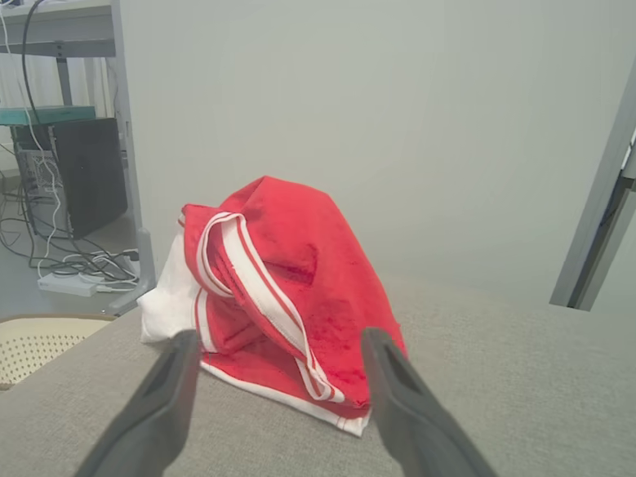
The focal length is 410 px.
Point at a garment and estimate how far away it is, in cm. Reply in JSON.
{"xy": [287, 286], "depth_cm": 28.8}
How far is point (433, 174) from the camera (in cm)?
71.7
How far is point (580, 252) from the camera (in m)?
0.672
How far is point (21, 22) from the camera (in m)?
0.901
